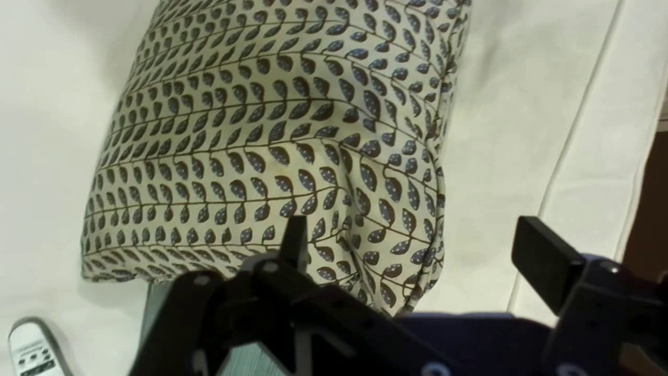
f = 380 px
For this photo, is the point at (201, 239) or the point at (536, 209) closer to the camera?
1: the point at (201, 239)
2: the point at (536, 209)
1

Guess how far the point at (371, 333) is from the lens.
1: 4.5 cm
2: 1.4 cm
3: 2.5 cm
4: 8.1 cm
4

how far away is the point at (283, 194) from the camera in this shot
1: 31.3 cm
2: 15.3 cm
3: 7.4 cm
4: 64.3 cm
1

